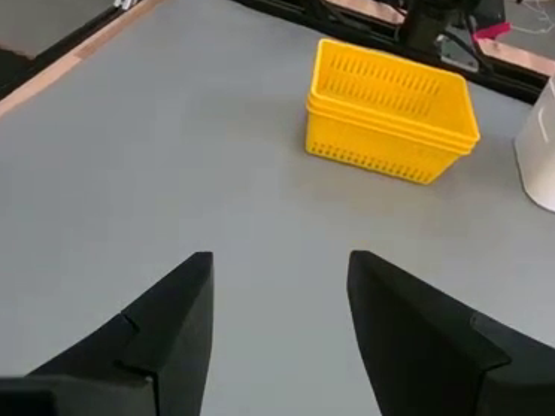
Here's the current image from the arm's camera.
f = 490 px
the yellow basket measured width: 146 millimetres
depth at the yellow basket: 411 millimetres
